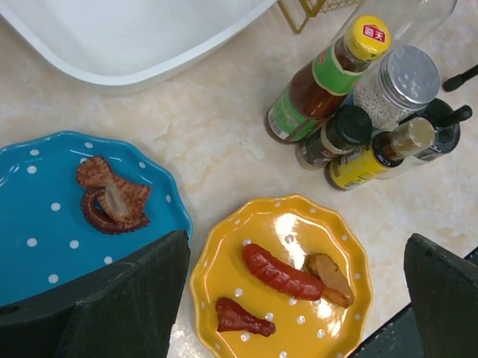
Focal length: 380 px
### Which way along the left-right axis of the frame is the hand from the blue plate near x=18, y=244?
right

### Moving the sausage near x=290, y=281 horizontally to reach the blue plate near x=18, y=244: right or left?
left

